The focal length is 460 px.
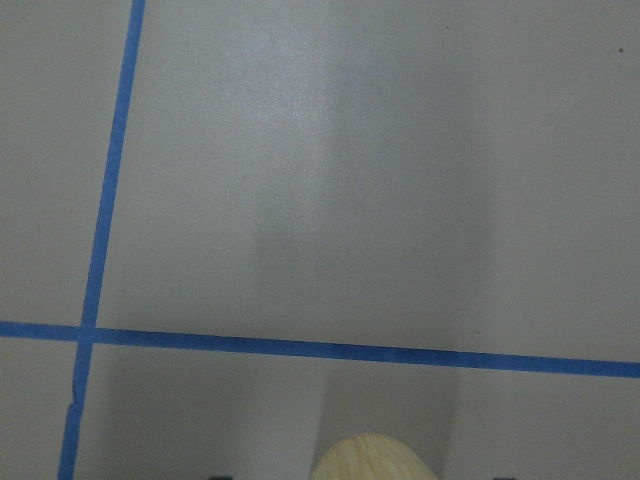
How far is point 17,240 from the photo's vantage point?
1.040 feet

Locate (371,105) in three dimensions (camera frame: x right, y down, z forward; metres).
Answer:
(0.038, -0.098, 0.342)

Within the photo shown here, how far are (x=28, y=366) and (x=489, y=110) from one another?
0.370 meters

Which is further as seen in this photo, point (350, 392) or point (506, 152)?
point (506, 152)

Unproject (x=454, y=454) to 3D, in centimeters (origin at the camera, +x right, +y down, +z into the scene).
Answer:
(8.9, 14.4, 30.7)

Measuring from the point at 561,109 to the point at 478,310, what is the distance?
166 mm

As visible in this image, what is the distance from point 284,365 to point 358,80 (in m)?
0.213

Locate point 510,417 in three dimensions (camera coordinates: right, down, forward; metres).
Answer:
(0.129, 0.122, 0.312)

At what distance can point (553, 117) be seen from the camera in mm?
346

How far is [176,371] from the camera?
309 millimetres

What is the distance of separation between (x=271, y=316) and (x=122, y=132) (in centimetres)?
17.0

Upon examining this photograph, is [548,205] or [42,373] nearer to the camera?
[42,373]

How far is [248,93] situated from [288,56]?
42 mm

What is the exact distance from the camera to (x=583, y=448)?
311 mm

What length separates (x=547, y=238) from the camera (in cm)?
33.2

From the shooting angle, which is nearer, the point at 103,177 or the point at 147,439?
the point at 147,439

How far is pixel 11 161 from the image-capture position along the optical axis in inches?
12.79

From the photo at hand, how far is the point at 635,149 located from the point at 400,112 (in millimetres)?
180

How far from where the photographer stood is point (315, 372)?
1.026 ft

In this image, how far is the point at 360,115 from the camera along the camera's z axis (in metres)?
0.340

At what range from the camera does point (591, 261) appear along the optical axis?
33.1 cm
